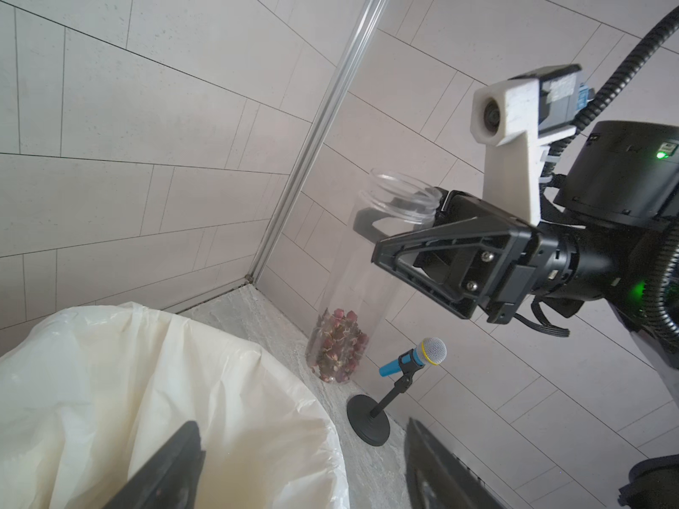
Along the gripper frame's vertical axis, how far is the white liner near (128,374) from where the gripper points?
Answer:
The up/down offset of the white liner near (128,374) from the tool axis, in the tool frame, is 12.4 cm down.
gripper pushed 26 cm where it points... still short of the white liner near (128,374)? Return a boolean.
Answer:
False
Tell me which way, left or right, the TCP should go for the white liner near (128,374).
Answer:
Relative to my fingers, the white liner near (128,374) is on my left.
